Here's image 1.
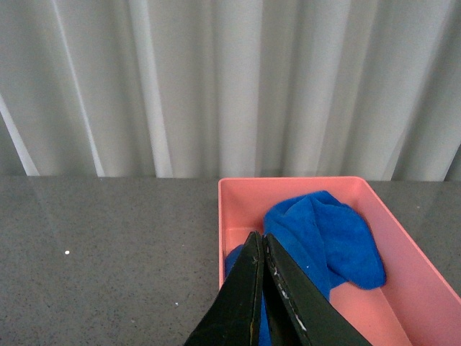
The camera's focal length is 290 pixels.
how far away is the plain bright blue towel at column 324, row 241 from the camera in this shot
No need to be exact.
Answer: 434mm
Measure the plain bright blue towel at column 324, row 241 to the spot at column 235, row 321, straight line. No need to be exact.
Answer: 404mm
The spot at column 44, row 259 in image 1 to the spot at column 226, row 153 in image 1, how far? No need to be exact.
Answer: 396mm
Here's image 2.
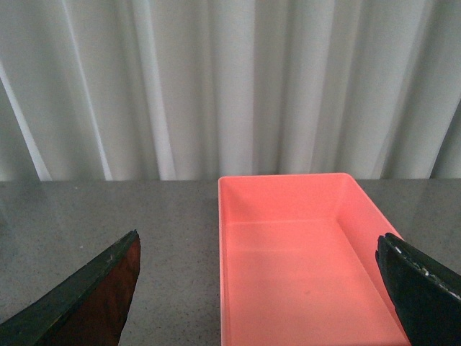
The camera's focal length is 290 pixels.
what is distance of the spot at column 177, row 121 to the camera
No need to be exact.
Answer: 639mm
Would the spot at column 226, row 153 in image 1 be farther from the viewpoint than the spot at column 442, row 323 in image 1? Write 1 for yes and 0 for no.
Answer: 1
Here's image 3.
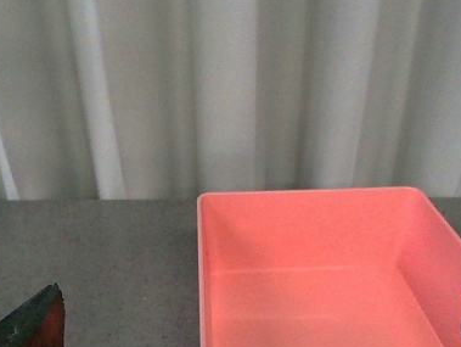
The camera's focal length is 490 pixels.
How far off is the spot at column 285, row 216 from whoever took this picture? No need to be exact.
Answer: 533mm
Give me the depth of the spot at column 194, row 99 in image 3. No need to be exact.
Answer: 679mm
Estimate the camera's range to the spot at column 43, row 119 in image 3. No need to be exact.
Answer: 675mm
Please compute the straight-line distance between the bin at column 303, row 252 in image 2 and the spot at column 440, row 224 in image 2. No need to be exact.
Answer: 299mm
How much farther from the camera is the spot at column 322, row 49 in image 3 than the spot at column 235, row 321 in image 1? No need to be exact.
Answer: 576mm
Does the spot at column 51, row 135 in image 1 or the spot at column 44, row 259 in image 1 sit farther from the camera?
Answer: the spot at column 51, row 135 in image 1
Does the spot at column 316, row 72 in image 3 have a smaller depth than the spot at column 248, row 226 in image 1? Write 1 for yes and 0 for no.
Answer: 0
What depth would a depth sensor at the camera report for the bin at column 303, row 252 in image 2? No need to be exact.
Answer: 496mm
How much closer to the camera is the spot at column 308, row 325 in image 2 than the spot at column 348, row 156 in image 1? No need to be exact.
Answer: 309mm
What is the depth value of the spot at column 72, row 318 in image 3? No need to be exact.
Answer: 496mm
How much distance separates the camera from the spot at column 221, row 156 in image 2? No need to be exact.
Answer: 712mm
